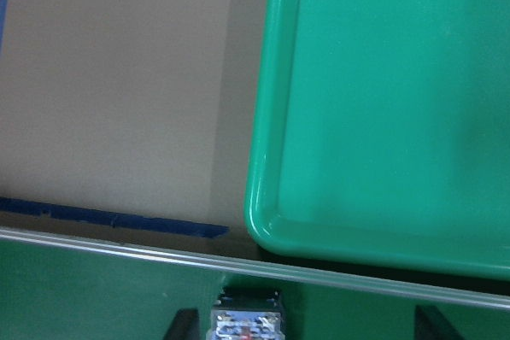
Please give the horizontal and the vertical move that line up the jaws with the green tray at (399,151). Measure in mm. Reply in plain English. -> The move is 75 mm to the right and 62 mm up.
Along the tool's pointing axis, how far past the tip is the green tray at (399,151)? Measure in mm. Reply in plain English. -> 128 mm ahead.
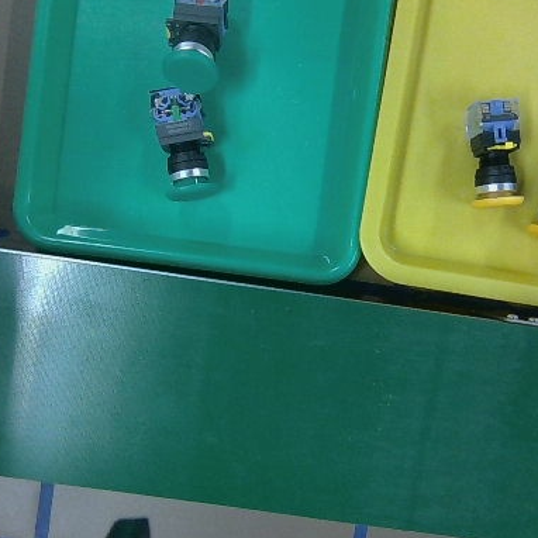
Please give the horizontal and the vertical move that line up the jaws with the green tray at (289,110). Measure in mm. Reply in plain English. -> The move is 19 mm to the left and 158 mm up.
Along the tool's pointing axis, how far past the tip is the green tray at (289,110)? Measure in mm. Reply in plain English. -> 357 mm ahead.
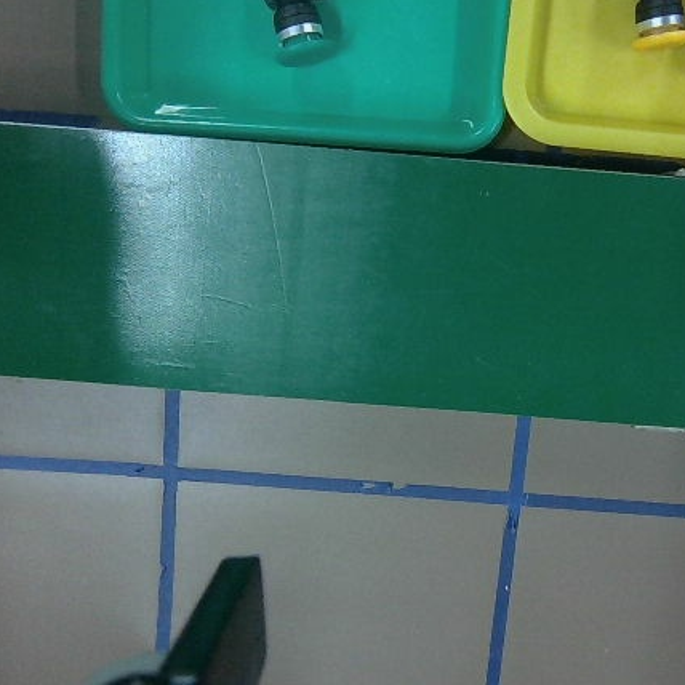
Please give the horizontal and the vertical move that line up the jaws with the green tray at (413,8). Measure in mm. Reply in plain English. -> The move is 23 mm to the left and 210 mm up.
Along the tool's pointing axis, how far past the tip is the green tray at (413,8)? Measure in mm. Reply in plain English. -> 349 mm ahead.
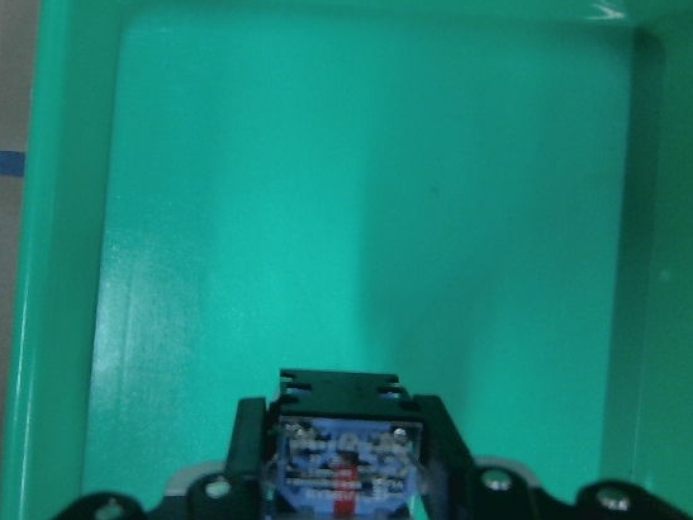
Please give the horizontal and the vertical move that line up the jaws with the green tray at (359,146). Measure in mm. Reply in plain English. -> The move is 13 mm to the right and 78 mm up.
Along the tool's pointing axis, how far past the tip is the green tray? Measure in mm. Reply in plain English. -> 78 mm ahead.
